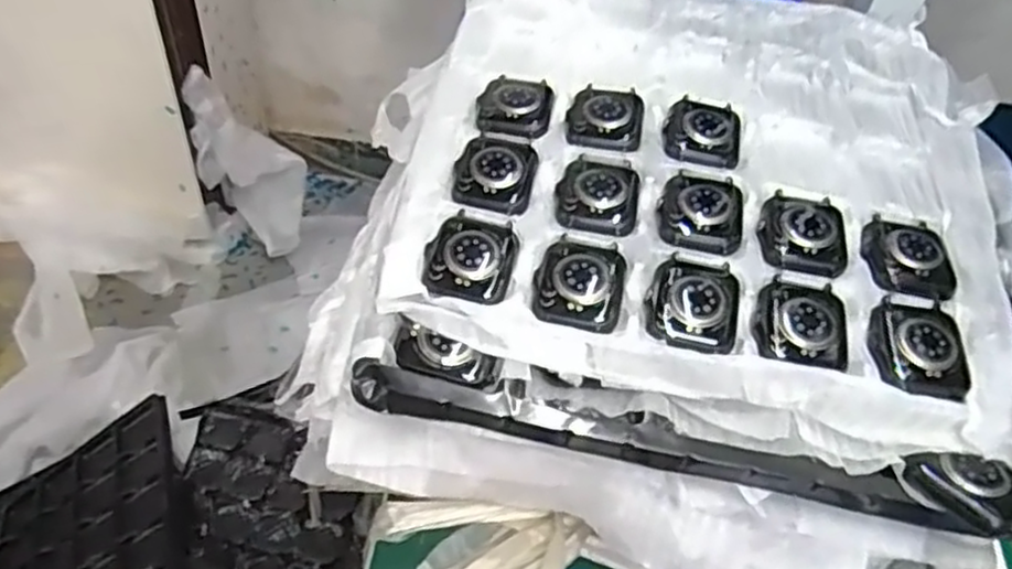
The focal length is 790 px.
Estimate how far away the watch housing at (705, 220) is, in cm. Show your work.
Endpoints: (657, 213), (743, 213)
True size ≈ 4.0 cm
Size in pixels = 743 - 657 = 86 px
Depth = focal length · true size / size in pixels = 790 · 4.0 / 86 = 36.7 cm
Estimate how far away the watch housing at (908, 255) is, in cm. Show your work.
Endpoints: (862, 257), (949, 258)
True size ≈ 4.0 cm
Size in pixels = √((949 - 862)² + (258 - 257)²) = 87 px
Depth = focal length · true size / size in pixels = 790 · 4.0 / 87 = 36.3 cm
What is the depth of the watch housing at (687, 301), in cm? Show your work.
Endpoints: (692, 263), (692, 351)
True size ≈ 3.8 cm
Size in pixels = 351 - 263 = 88 px
Depth = focal length · true size / size in pixels = 790 · 3.8 / 88 = 34.1 cm
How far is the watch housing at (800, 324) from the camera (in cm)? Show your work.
Endpoints: (753, 324), (846, 324)
True size ≈ 4.0 cm
Size in pixels = 846 - 753 = 93 px
Depth = focal length · true size / size in pixels = 790 · 4.0 / 93 = 34.0 cm
